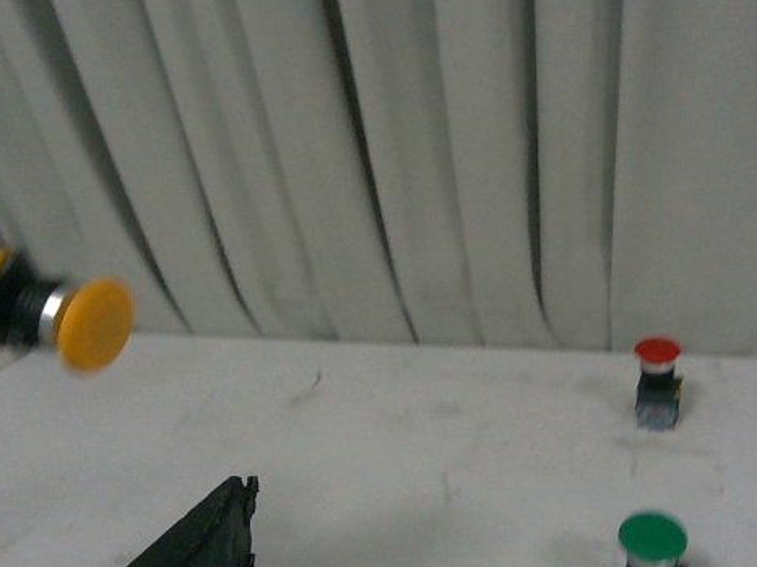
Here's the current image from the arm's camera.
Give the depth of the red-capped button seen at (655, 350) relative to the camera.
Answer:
Roughly 54.1 cm.
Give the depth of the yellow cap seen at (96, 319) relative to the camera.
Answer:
Roughly 24.0 cm.
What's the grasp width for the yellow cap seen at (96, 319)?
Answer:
Roughly 2.7 cm.
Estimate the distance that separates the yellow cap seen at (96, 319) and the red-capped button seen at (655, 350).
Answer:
Roughly 43.2 cm.
